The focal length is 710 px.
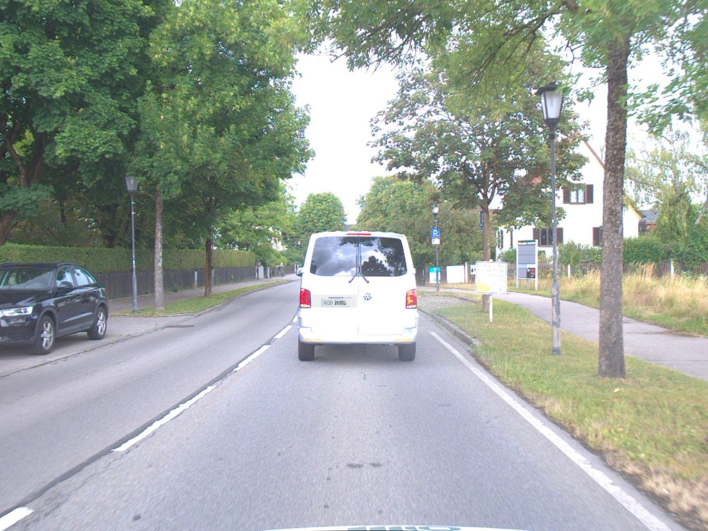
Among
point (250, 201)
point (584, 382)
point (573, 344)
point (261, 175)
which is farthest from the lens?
point (250, 201)

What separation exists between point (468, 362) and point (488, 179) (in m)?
9.64

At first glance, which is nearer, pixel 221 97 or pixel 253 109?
pixel 221 97

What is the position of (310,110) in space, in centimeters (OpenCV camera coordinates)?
(-139, -470, 2276)

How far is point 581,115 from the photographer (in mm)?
18881

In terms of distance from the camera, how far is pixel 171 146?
19.9 metres

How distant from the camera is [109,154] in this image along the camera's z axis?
2036cm

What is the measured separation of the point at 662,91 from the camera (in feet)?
19.9

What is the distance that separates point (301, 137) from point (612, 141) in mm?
15987

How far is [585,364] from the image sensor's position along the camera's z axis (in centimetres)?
1001

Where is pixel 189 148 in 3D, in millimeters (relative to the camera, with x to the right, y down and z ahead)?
(-4609, -3135, 20078)

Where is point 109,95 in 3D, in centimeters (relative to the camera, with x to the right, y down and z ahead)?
(-726, -482, 2133)

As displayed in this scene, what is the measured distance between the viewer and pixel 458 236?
40.1 meters

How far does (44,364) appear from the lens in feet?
38.0

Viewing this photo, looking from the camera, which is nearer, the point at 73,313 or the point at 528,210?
the point at 73,313

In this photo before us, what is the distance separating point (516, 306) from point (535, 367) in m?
12.3

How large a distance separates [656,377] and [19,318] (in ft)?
33.1

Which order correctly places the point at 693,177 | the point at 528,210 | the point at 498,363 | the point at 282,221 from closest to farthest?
the point at 498,363 → the point at 528,210 → the point at 693,177 → the point at 282,221

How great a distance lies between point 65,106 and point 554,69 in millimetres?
16428

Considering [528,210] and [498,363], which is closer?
[498,363]

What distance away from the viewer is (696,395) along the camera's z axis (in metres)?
7.86

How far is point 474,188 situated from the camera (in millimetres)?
17668

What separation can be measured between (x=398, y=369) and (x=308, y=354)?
1.33 m
